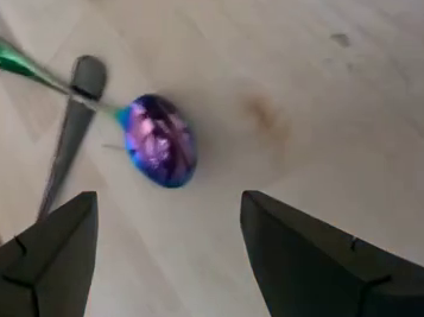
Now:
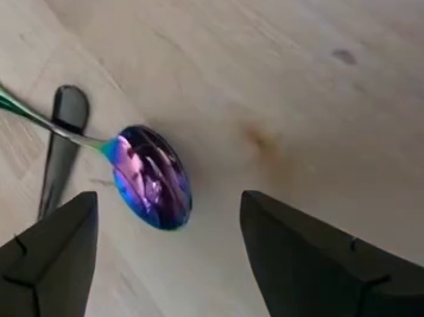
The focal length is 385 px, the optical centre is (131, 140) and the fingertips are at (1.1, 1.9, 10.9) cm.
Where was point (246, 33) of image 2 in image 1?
[257, 15]
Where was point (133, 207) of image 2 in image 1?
[140, 168]
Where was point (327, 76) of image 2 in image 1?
[325, 57]
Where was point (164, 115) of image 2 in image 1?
[176, 86]
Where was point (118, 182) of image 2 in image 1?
[128, 147]
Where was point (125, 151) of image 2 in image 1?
[137, 118]
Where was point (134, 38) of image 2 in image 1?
[154, 14]
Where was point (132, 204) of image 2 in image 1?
[139, 166]
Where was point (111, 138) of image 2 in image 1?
[124, 105]
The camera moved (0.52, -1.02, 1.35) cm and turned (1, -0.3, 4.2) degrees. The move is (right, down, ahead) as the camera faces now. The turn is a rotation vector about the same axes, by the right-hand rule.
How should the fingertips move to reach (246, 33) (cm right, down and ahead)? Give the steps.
In image 1: (257, 15)
Lens distortion: small
Without the rotation = (257, 15) rotated by (-1, 0.3, -4.2) degrees = (249, 13)
Shift in y = 13 - 33 = -20 px
Pixels from centre = 13 - 140 = -127 px
Depth = (focal length · move down - pixels from centre · move ahead) / shift = (385 · (-1.02) - (-127) · 1.35) / (-20) = (-392.7 - (-171.45)) / (-20) = -221.25 / (-20) = 11.1 cm
Right of the camera = (x - centre x) · depth / focal length = (246 - 131) · 11.1 / 385 = 3.3 cm
Down from the camera = (y - centre y) · depth / focal length = (33 - 140) · 11.1 / 385 = -3.1 cm
From the fingertips = (right, down, depth) - fingertips = (3.3, -3.1, 11.1) - (1.1, 1.9, 10.9) = (2.2, -5.0, 0.2) cm
Would the fingertips close on that exact spot? no
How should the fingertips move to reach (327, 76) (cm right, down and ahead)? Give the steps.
In image 1: (325, 57)
Lens distortion: small
Without the rotation = (325, 57) rotated by (-1, 0.3, -4.2) degrees = (320, 50)
Shift in y = 50 - 76 = -26 px
Pixels from centre = 50 - 140 = -90 px
Depth = (focal length · move down - pixels from centre · move ahead) / shift = (385 · (-1.02) - (-90) · 1.35) / (-26) = (-392.7 - (-121.5)) / (-26) = -271.2 / (-26) = 10.4 cm
Right of the camera = (x - centre x) · depth / focal length = (327 - 131) · 10.4 / 385 = 5.3 cm
Down from the camera = (y - centre y) · depth / focal length = (76 - 140) · 10.4 / 385 = -1.7 cm
From the fingertips = (right, down, depth) - fingertips = (5.3, -1.7, 10.4) - (1.1, 1.9, 10.9) = (4.2, -3.6, -0.5) cm
Would the fingertips close on that exact spot? no
